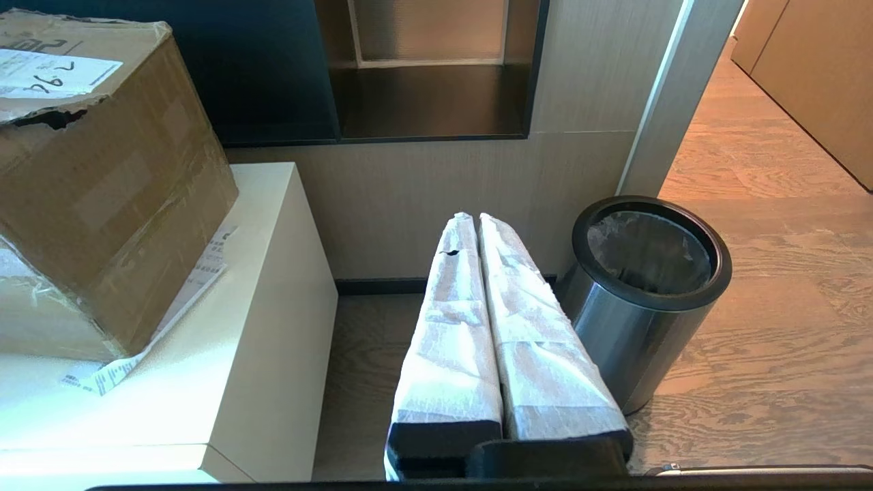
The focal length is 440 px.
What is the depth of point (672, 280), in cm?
68.8
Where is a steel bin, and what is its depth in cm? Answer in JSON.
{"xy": [634, 341], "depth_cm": 59.8}
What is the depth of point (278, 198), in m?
0.533
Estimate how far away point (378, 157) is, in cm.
68.8
